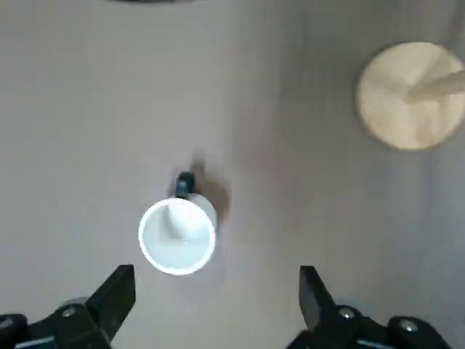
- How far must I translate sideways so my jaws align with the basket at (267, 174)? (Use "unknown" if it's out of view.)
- unknown
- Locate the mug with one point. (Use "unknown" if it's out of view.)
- (176, 237)
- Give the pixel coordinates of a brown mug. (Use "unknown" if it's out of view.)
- unknown
